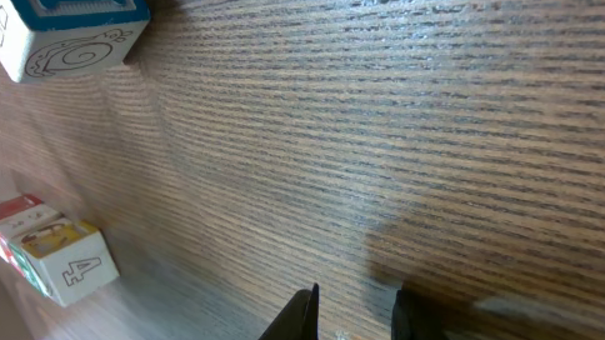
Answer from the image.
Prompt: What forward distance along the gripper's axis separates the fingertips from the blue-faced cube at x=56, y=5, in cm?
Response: 3

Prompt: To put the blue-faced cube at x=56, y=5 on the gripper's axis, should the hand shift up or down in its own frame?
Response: up

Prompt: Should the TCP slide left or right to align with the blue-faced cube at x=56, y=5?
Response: left

